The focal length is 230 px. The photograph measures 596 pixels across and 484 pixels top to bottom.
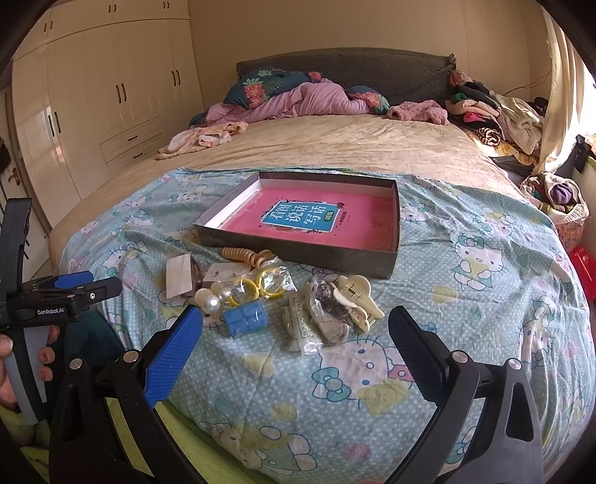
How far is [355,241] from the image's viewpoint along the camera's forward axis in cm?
32.4

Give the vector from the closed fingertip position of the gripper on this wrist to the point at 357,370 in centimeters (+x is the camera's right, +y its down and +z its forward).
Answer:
(5.7, 8.3, 6.0)

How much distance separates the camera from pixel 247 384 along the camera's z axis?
7.52 inches

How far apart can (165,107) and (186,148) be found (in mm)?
1706

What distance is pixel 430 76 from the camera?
1.29 meters

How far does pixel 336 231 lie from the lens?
0.35 m

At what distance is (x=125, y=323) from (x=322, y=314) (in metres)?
0.28

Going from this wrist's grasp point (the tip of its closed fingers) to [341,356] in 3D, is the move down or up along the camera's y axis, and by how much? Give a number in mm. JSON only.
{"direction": "down", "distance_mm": 75}

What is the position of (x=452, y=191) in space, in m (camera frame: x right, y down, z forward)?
(0.353, -0.120, 0.421)

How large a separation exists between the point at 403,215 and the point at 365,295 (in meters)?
0.22

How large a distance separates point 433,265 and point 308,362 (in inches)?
8.01

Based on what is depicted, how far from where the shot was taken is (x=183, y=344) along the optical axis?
87 mm

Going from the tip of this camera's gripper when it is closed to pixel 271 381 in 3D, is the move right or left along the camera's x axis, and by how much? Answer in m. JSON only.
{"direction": "left", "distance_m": 0.024}

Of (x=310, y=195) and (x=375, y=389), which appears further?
(x=310, y=195)

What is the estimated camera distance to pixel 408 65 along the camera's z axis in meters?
1.32

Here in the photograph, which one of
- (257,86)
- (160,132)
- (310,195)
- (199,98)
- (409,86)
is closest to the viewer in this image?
(310,195)

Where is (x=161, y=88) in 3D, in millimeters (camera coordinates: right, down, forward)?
(-1525, -1769, 1803)

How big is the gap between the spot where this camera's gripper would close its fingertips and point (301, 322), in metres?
0.10

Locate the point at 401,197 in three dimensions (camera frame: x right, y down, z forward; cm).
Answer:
(21.4, -9.5, 42.2)

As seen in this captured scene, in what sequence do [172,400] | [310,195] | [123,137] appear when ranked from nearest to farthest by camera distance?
1. [172,400]
2. [310,195]
3. [123,137]

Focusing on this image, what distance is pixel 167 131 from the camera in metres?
2.12

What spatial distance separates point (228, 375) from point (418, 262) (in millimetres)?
270

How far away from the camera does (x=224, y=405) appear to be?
0.18 meters

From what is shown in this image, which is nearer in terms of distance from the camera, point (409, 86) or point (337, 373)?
point (337, 373)

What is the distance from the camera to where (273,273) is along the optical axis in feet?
0.91

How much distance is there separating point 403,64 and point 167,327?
225.5cm

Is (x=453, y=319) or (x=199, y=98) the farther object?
(x=199, y=98)
